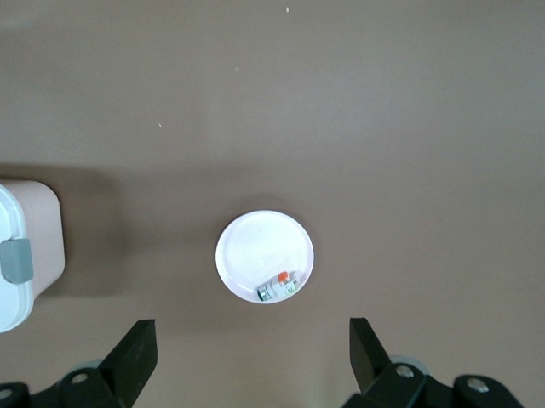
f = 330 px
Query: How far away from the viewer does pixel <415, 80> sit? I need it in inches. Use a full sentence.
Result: The estimated depth of pixel <415, 80> from the camera is 22.7 in.
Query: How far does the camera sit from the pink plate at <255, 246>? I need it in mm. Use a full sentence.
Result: From where the picture was taken, the pink plate at <255, 246> is about 630 mm away.
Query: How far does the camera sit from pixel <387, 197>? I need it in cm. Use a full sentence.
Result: The estimated depth of pixel <387, 197> from the camera is 61.7 cm.
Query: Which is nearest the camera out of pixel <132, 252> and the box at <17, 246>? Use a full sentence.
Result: When pixel <132, 252> and the box at <17, 246> are compared by distance to the camera, the closer is the box at <17, 246>.
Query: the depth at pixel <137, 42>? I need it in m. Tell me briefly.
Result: The range from the camera to pixel <137, 42> is 0.553 m.
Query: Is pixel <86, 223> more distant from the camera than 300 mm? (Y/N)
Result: Y
